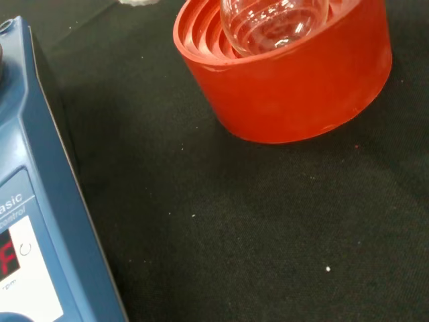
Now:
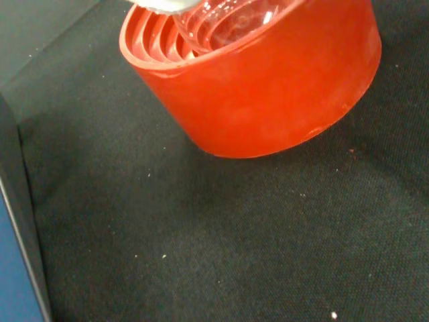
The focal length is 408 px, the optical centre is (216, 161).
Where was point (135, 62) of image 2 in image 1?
[187, 54]
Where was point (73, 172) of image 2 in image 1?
[114, 139]
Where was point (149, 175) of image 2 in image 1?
[182, 149]
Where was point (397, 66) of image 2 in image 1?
[402, 81]
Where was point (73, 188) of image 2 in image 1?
[114, 153]
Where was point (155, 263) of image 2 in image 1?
[186, 220]
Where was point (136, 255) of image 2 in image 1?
[169, 213]
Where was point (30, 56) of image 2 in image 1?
[70, 28]
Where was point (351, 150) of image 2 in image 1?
[356, 146]
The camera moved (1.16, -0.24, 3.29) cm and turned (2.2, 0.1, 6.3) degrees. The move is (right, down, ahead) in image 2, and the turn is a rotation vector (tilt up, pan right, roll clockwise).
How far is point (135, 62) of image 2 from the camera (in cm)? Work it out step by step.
Same point in image 1: (187, 54)
Lens distortion: small
Corrected for the turn = (187, 54) rotated by (-2.2, -0.1, -6.3) degrees = (176, 74)
Shift in x = 176 - 135 = 41 px
Pixels from centre = 176 - 216 = -40 px
Depth = (focal length * move right - pixels from centre * move ahead) / shift = (408 * 1.16 - (-40) * 3.29) / 41 = (473.28 - (-131.6)) / 41 = 604.88 / 41 = 14.8 cm
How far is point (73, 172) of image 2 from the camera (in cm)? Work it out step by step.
Same point in image 1: (114, 139)
Lens distortion: small
Corrected for the turn = (114, 139) rotated by (-2.2, -0.1, -6.3) degrees = (112, 166)
Shift in x = 112 - 73 = 39 px
Pixels from centre = 112 - 216 = -104 px
Depth = (focal length * move right - pixels from centre * move ahead) / shift = (408 * 1.16 - (-104) * 3.29) / 39 = (473.28 - (-342.16)) / 39 = 815.44 / 39 = 20.9 cm
